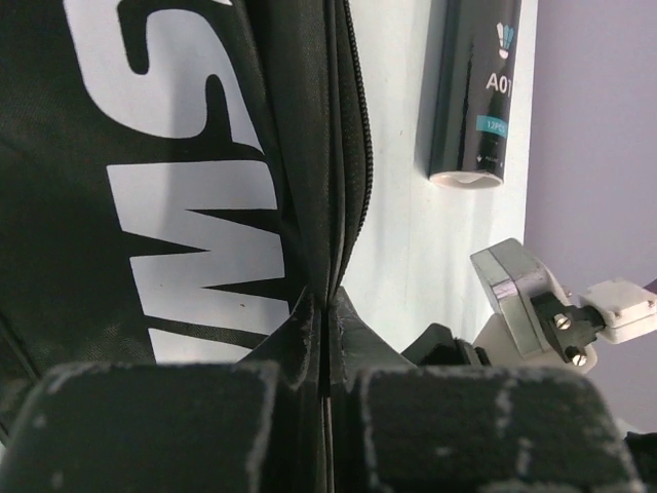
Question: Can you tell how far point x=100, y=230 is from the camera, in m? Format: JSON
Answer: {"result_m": 0.17}

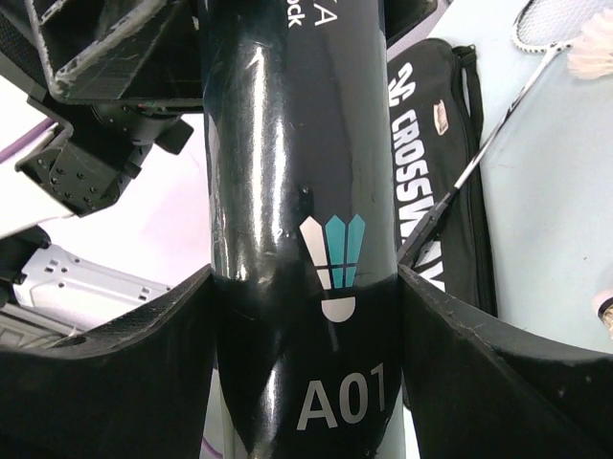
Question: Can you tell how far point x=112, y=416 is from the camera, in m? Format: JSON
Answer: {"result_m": 0.06}

